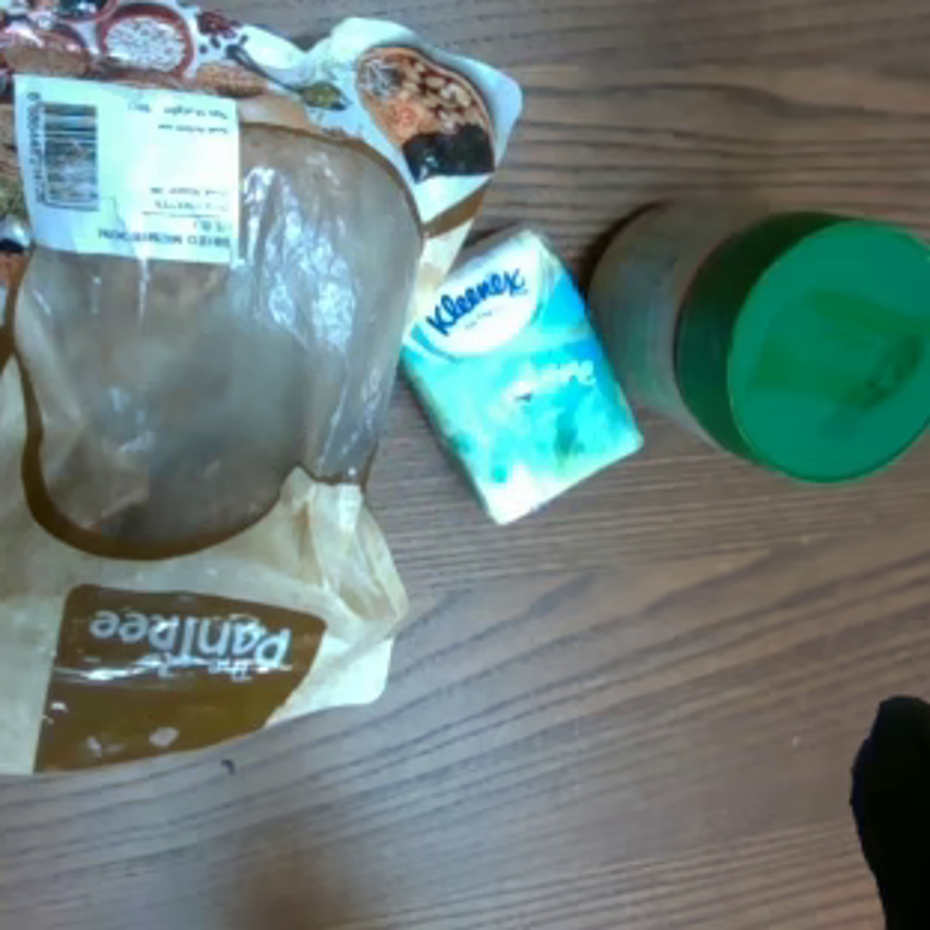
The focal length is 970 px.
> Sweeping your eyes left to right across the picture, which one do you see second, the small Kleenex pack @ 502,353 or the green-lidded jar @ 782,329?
The green-lidded jar
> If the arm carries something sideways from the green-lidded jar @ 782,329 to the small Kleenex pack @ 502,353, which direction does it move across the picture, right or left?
Left
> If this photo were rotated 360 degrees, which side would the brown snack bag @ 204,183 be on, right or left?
Left
